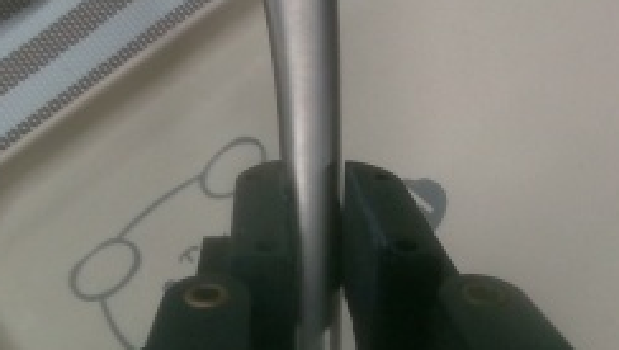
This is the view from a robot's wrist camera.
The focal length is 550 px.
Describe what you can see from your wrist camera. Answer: My dark gripper fingers are at the bottom of the view, with a smooth silvery metal object between them. Behind it is a pale surface printed with a line drawing of an animal face and a small dark shape. A striped woven-looking material in light blue and grey shows in the upper left corner.
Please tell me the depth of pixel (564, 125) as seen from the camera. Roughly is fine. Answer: about 7 in
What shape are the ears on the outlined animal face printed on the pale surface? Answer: Rounded ovals.
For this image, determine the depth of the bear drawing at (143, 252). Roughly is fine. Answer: about 6 in
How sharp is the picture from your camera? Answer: Rather soft and slightly blurry.
